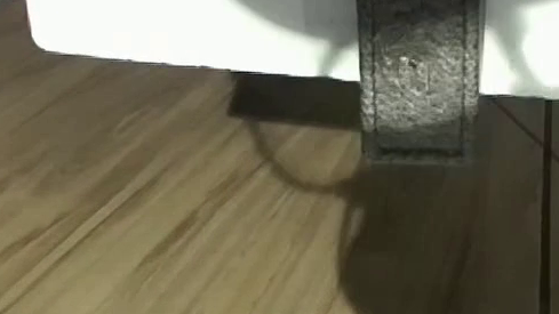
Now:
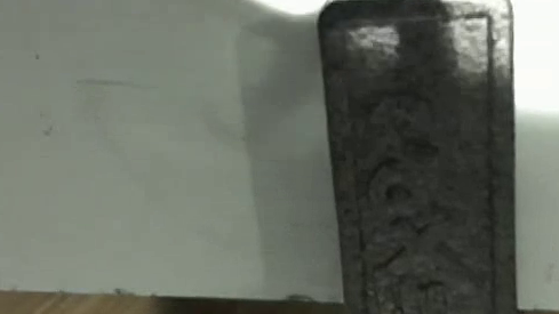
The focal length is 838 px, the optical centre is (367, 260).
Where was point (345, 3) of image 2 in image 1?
out of view
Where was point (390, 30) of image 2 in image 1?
out of view
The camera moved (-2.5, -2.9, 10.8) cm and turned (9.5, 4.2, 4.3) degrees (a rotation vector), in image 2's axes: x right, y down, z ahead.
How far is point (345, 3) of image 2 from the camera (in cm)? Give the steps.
In image 1: out of view, so can't triangulate
Estimated depth ~ 20.1 cm
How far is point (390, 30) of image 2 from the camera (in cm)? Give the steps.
In image 1: out of view, so can't triangulate
Estimated depth ~ 19.9 cm
